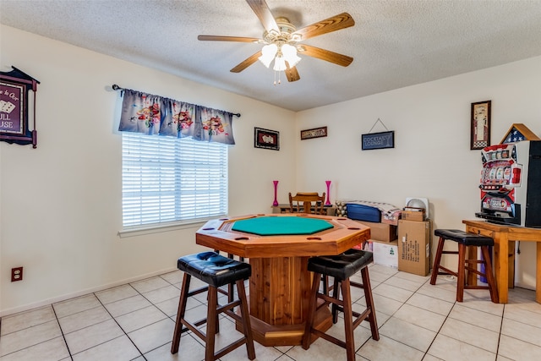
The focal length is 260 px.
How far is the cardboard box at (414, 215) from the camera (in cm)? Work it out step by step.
Opposite edges: (400, 213), (425, 215)
Physical size ≈ 32.1 cm
Size in the image = √((425 - 400)² + (215 - 213)²) = 25 px
Distance = focal length × physical size / size in the image = 260 × 32.1 / 25 = 333.8 cm
